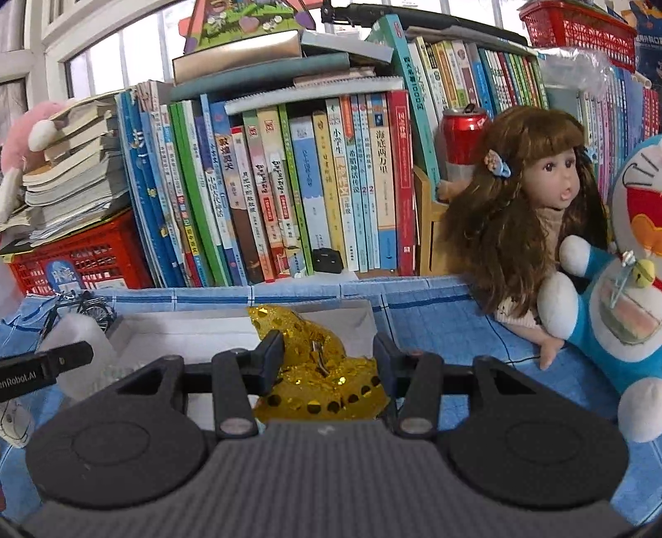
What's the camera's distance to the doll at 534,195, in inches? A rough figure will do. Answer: Estimated at 9 inches.
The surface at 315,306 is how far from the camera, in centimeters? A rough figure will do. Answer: Its depth is about 31 centimeters.
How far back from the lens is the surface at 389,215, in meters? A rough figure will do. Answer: 0.38 meters, roughly.
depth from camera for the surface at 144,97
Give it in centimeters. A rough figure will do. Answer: I'd say 27 centimeters.
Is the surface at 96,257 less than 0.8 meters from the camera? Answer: Yes.
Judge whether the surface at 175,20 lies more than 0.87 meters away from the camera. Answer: No.
